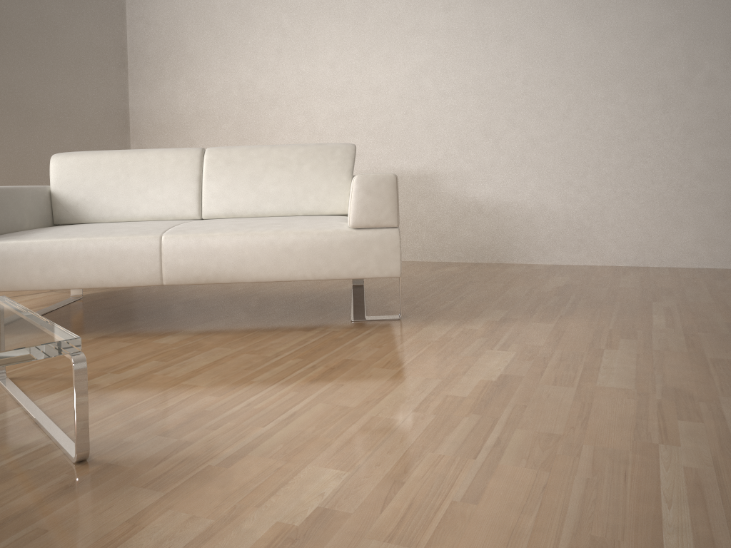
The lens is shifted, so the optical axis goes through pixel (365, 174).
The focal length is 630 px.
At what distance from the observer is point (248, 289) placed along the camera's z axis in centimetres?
328

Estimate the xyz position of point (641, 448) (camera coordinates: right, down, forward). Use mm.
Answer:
(552, 549, 1250)

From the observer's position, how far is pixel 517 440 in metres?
1.31

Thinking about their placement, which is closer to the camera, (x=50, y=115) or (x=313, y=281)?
(x=313, y=281)

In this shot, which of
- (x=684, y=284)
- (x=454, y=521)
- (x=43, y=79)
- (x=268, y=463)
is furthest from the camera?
(x=43, y=79)

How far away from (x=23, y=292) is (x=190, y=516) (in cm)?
284

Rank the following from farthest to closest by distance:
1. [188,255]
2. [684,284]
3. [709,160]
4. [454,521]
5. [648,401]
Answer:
1. [709,160]
2. [684,284]
3. [188,255]
4. [648,401]
5. [454,521]

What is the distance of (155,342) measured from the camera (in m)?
2.23

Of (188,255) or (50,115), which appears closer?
(188,255)

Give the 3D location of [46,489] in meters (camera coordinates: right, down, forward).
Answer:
(-0.59, 0.59, 1.16)

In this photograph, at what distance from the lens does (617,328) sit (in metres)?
2.21

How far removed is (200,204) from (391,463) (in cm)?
193

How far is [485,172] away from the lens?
156 inches

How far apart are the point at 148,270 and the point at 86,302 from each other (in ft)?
3.26

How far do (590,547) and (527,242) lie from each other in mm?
3013

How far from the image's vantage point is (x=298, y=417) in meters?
1.47

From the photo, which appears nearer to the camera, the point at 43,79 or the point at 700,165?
the point at 700,165

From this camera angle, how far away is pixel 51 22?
4523 mm

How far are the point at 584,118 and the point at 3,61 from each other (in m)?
3.77

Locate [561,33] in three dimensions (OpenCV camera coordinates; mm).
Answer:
(1183, -846, 3772)

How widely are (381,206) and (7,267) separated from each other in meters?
1.39

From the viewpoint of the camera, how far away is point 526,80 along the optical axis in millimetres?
3860

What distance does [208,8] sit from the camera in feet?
15.9
